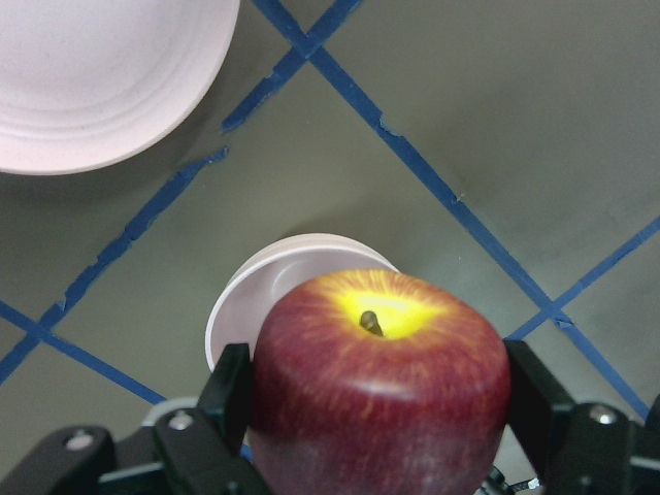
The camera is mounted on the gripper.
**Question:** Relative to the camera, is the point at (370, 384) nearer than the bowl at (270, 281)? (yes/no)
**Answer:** Yes.

